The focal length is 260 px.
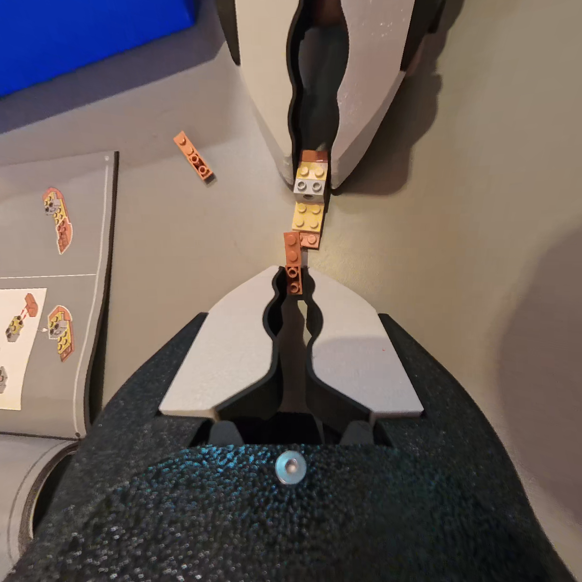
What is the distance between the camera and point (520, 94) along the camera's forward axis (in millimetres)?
135

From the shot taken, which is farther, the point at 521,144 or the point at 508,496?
the point at 521,144

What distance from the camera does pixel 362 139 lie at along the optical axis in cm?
12.0

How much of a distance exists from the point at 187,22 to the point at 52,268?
189 millimetres

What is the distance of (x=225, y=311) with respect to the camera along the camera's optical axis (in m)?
0.094

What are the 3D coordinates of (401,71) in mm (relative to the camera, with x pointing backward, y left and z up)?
(-102, -44, 87)

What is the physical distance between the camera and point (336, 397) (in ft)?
0.215

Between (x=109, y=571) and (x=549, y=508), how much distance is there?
0.171 m

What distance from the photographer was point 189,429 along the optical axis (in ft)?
0.192

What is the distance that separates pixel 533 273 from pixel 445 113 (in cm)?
9.7

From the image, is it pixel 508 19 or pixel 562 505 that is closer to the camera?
pixel 562 505

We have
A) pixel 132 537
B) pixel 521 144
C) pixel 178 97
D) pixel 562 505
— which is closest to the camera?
pixel 132 537

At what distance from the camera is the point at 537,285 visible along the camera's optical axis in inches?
4.87

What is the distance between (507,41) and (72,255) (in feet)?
0.950

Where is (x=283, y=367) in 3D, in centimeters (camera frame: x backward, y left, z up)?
(-14.3, 0.4, -4.3)

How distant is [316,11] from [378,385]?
0.559 feet

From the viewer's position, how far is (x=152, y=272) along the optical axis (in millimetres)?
165

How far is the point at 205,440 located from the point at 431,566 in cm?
4.7

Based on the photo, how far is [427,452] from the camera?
2.14 inches

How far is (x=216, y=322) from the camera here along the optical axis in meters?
0.089

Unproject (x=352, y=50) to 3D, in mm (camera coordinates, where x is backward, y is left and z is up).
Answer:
(-101, -24, 94)

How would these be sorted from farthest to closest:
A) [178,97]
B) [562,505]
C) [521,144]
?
1. [178,97]
2. [521,144]
3. [562,505]
